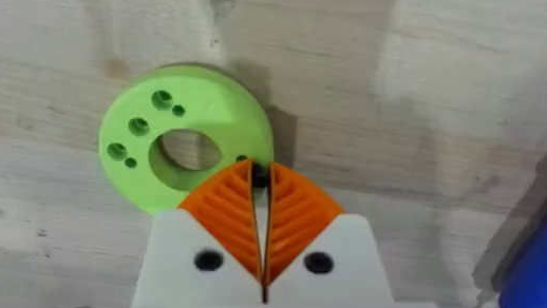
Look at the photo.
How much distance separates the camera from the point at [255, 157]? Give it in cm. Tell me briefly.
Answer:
Somewhere near 19.5 centimeters.
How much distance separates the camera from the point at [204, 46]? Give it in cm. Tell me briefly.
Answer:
Somewhere near 18.4 centimeters.
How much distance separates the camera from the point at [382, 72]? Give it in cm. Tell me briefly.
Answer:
Somewhere near 19.3 centimeters.
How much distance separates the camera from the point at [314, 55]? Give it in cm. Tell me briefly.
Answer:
Somewhere near 18.8 centimeters.
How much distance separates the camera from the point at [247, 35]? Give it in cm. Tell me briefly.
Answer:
Somewhere near 18.1 centimeters.
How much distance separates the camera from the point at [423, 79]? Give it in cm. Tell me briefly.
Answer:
Somewhere near 19.5 centimeters.
